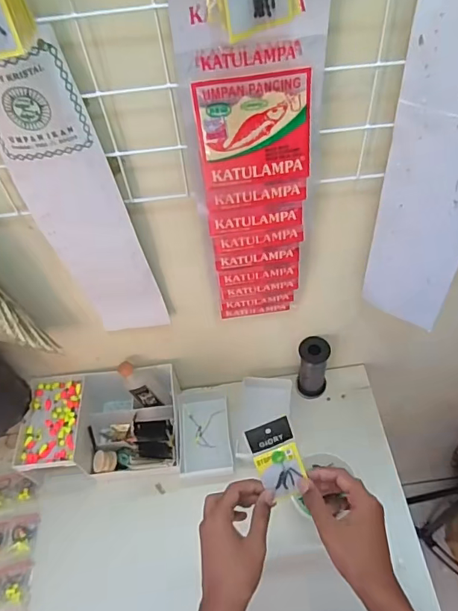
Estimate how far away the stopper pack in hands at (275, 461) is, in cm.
51.7
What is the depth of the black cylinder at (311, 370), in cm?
76.6
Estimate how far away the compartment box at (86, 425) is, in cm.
73.8
